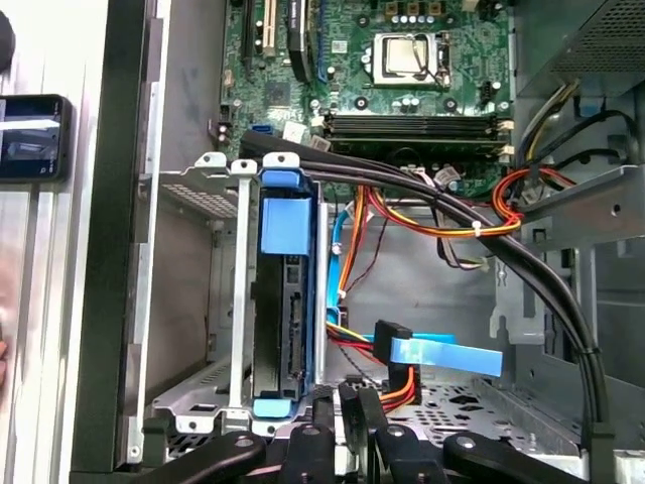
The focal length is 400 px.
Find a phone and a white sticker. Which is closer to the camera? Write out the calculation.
Phone: pixel (34, 121), depth: about 35.0 cm
White sticker: pixel (294, 130), depth: about 26.3 cm
Depths: 26.3 < 35.0
Closer: white sticker
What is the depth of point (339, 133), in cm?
32.7
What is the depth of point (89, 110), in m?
0.363
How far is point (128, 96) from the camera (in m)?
0.178
